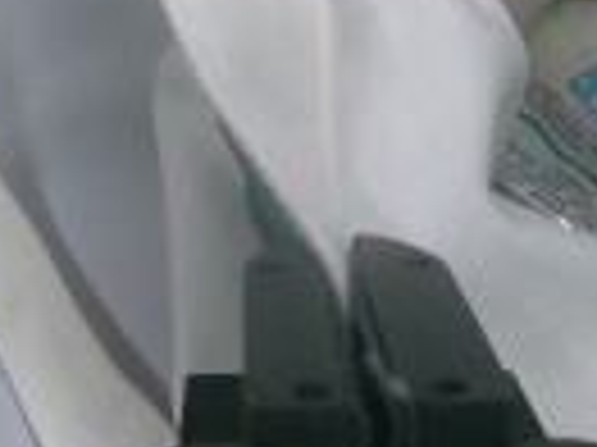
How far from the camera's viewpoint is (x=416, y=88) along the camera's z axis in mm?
152

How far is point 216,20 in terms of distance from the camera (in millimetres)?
145

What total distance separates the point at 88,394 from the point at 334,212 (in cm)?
9.5

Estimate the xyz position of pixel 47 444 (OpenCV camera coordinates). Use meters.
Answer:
(-0.050, 0.044, 0.195)

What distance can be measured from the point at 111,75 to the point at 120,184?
4.0 centimetres

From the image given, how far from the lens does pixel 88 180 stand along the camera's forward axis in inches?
9.67

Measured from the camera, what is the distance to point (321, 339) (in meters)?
0.088

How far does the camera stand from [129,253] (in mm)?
231

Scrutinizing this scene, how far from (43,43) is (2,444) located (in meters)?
0.124

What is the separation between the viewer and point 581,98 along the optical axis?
0.736 feet

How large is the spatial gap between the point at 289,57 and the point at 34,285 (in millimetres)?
97

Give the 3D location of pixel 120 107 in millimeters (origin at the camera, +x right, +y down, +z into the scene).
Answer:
(-47, -31, 261)

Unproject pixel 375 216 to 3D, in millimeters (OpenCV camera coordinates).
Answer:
(10, -1, 134)

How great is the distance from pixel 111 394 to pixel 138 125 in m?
0.083

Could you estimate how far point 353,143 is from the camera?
0.459 ft

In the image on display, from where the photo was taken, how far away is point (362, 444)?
8.1cm

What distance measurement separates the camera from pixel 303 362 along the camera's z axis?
3.31 inches
